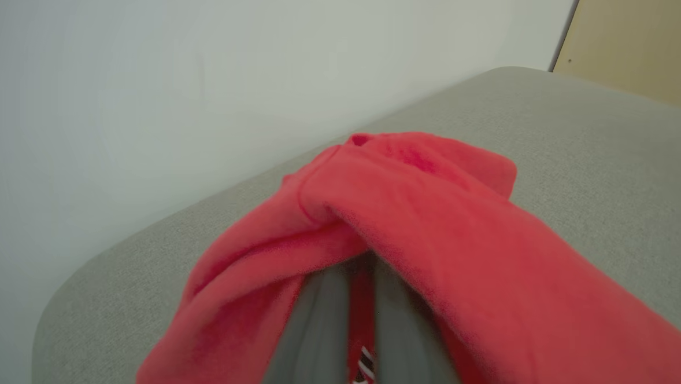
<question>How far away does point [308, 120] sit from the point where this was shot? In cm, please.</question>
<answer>It's about 45.8 centimeters away.</answer>
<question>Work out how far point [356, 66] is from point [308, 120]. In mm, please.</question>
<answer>About 114 millimeters apart.</answer>
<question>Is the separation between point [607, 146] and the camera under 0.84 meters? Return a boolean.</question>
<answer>True</answer>
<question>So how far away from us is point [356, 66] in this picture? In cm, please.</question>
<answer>Around 44.9 centimeters.</answer>
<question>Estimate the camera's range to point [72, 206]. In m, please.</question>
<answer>Depth: 0.327 meters.</answer>
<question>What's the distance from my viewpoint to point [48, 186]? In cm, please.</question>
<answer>About 30.4 centimeters.</answer>
